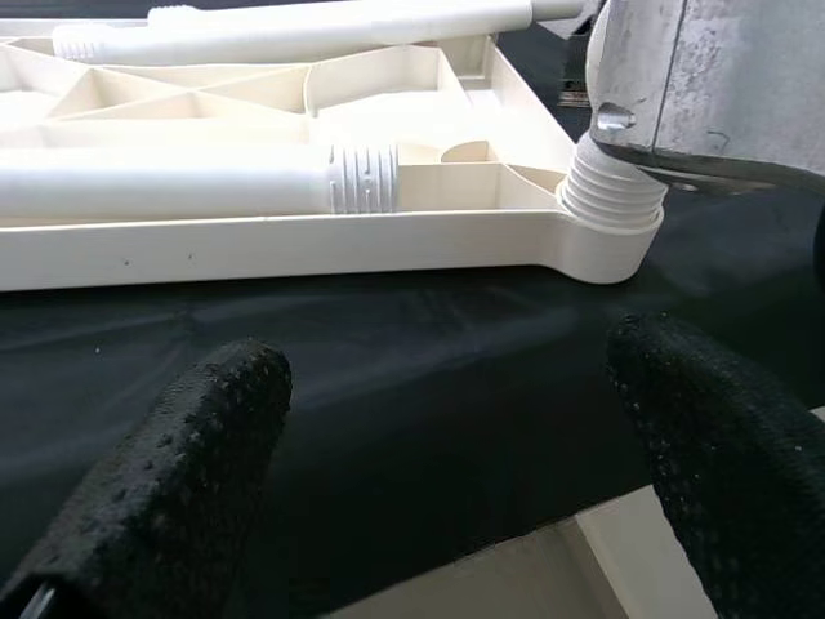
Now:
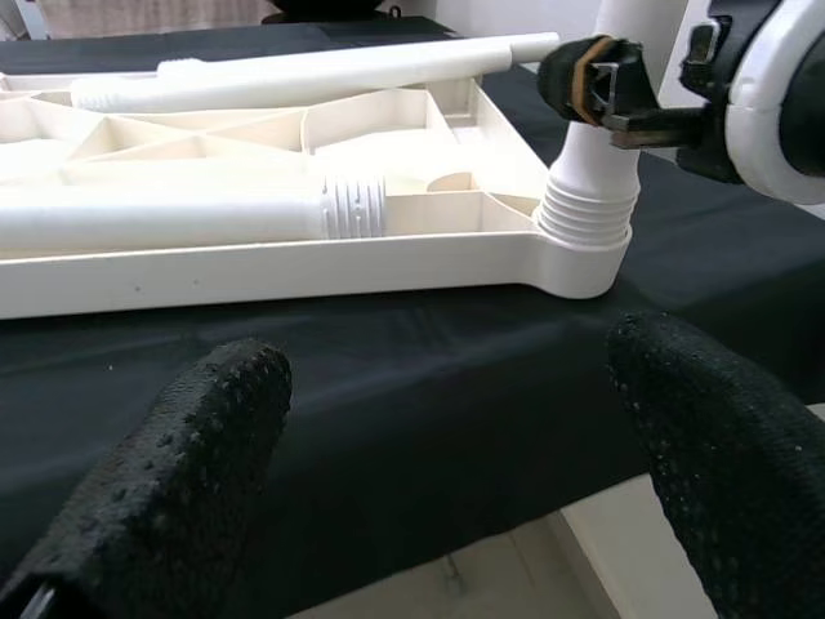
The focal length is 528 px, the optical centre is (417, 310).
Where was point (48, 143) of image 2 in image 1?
[28, 97]
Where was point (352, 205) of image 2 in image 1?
[361, 177]
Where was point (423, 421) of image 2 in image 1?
[435, 414]
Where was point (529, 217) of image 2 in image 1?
[552, 193]
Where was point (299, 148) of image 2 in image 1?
[302, 110]
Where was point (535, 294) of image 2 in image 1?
[555, 277]
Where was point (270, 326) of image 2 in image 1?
[271, 307]
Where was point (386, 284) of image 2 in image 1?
[396, 263]
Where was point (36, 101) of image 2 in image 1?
[15, 48]
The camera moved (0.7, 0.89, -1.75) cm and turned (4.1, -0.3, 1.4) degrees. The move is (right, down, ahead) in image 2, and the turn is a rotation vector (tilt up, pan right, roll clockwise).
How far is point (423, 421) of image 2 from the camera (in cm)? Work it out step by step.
Same point in image 1: (435, 414)
Lens distortion: small
With the camera's turn undone = (435, 414) rotated by (-4.1, 0.3, -1.4) degrees = (441, 453)
Shift in y = 453 - 421 = 32 px
Pixels from centre = 453 - 310 = 143 px
Depth = (focal length * move down - pixels from centre * move ahead) / shift = (528 * 0.89 - 143 * (-1.75)) / 32 = (469.92 - (-250.25)) / 32 = 720.17 / 32 = 22.5 cm
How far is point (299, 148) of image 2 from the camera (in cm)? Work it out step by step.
Same point in image 1: (302, 110)
Lens distortion: small
With the camera's turn undone = (302, 110) rotated by (-4.1, 0.3, -1.4) degrees = (303, 155)
Shift in y = 155 - 148 = 7 px, too small to triangulate
Depth by eye ~ 40.5 cm
